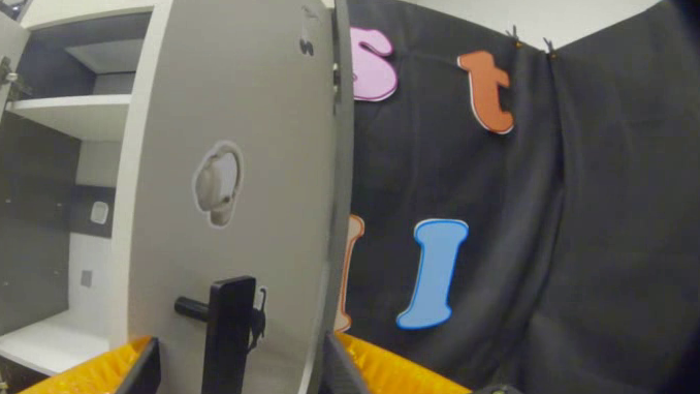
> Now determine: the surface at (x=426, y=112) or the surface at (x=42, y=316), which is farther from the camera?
the surface at (x=426, y=112)
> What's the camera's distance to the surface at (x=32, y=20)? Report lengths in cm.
26.6 centimetres
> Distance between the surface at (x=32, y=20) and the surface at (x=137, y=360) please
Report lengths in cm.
59.1 centimetres
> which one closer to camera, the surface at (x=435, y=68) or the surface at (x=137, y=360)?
the surface at (x=137, y=360)
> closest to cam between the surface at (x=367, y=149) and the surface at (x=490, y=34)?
the surface at (x=367, y=149)
